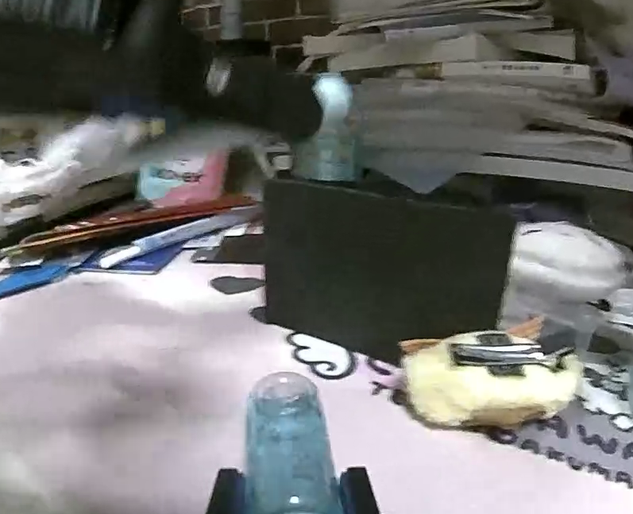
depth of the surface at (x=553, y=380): 15.4 centimetres
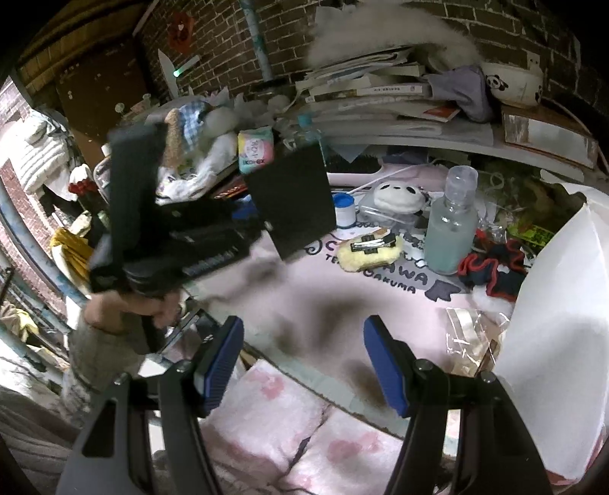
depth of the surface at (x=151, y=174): 11.0 centimetres
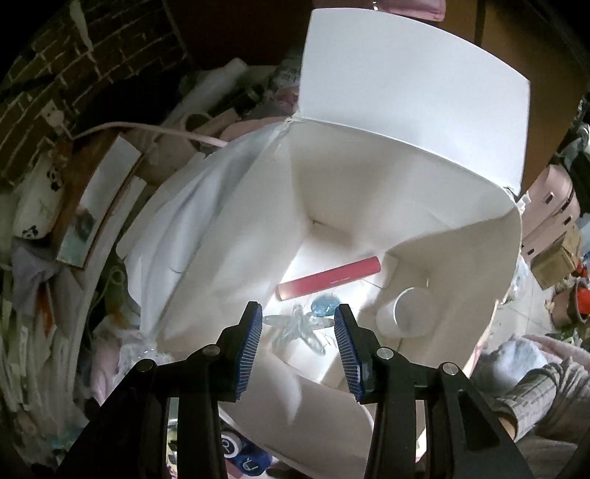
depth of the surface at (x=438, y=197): 12.6 centimetres
